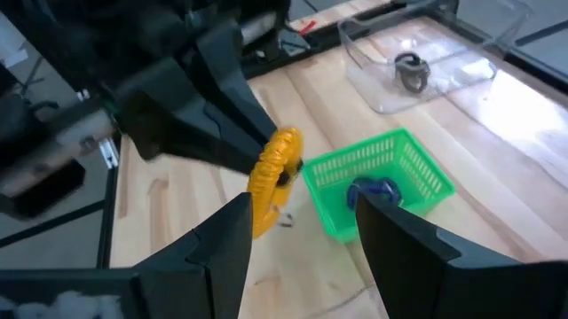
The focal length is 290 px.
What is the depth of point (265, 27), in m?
0.193
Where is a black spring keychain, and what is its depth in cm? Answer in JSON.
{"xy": [413, 67], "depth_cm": 42.6}
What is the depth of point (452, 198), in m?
0.365
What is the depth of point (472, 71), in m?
0.481
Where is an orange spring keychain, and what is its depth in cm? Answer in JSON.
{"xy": [280, 155], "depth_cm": 12.3}
